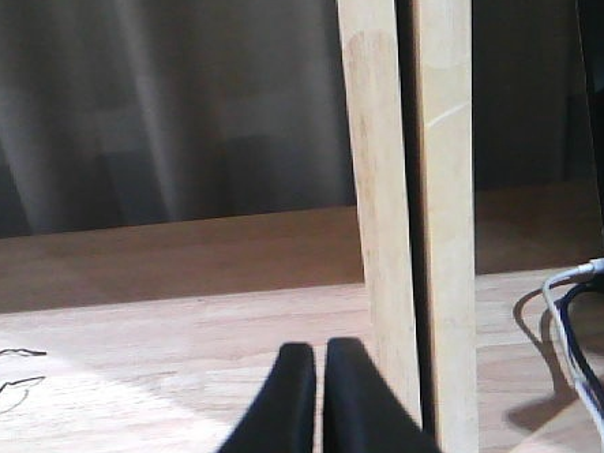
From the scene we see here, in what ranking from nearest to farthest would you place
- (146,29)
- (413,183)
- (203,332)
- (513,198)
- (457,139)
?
(457,139) → (413,183) → (203,332) → (513,198) → (146,29)

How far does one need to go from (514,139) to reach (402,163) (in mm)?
420

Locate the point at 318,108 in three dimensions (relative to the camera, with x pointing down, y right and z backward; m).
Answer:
(-0.111, 0.015, -0.635)

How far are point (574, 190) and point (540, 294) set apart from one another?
0.166 meters

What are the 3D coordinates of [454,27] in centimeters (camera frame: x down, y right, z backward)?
(-6.5, 5.0, -22.0)

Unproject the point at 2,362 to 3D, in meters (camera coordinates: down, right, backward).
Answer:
(0.086, -0.190, -0.439)

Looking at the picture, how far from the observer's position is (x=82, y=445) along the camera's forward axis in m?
0.359

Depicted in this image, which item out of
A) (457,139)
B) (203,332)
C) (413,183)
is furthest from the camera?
(203,332)

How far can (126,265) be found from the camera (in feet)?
1.769

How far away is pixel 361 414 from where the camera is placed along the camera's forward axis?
0.091 metres

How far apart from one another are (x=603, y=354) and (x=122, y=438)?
262 mm

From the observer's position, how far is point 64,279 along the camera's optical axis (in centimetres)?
53.3

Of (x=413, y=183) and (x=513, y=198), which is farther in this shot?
(x=513, y=198)

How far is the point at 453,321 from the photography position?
26.9cm

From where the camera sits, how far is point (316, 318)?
43.4cm

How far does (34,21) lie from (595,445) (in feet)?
1.799

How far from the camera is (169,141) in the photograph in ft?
2.139

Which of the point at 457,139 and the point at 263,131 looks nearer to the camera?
the point at 457,139

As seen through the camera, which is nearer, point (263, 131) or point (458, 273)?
point (458, 273)

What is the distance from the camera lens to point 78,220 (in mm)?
678

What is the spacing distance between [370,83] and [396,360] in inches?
4.47

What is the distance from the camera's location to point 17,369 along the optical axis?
0.429m
